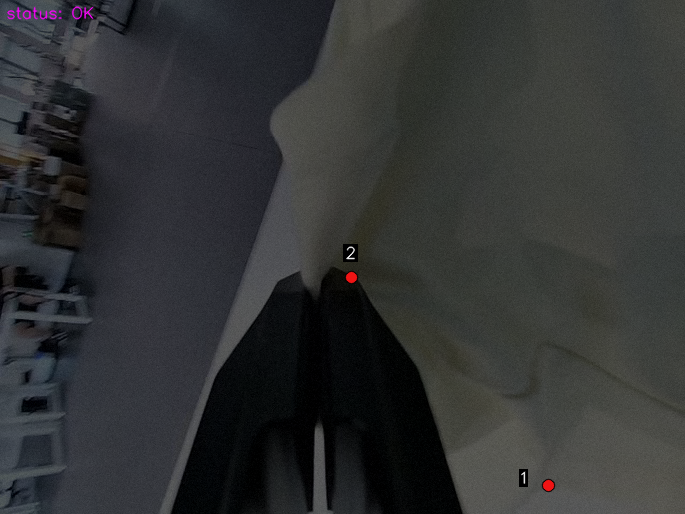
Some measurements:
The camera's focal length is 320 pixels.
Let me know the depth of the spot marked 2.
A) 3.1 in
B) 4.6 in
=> A) 3.1 in
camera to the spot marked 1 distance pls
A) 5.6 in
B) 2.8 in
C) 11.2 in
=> A) 5.6 in
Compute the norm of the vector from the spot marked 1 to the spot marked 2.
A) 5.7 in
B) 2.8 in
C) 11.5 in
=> A) 5.7 in
